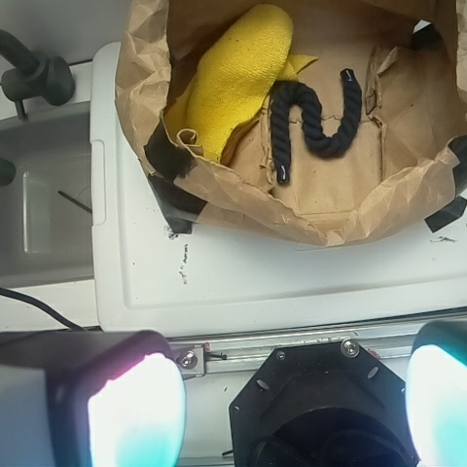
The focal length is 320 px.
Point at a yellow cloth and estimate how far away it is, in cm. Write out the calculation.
Pixel: (239, 70)
Edge pixels: (205, 53), (261, 105)
Span in pixels = sqrt((261 - 205)^2 + (105 - 53)^2) = 76 px
True span: about 6.4 cm
Depth = focal length * true span / span in pixels = 320 * 6.4 / 76 = 26.9 cm
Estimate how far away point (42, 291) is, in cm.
30.2
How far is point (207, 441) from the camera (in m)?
0.280
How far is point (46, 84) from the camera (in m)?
0.305
